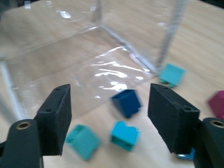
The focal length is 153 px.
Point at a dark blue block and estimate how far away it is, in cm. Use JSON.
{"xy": [127, 102], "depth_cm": 21.8}
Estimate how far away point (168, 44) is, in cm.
22.0
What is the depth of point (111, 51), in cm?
32.3
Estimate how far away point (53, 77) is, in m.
0.28
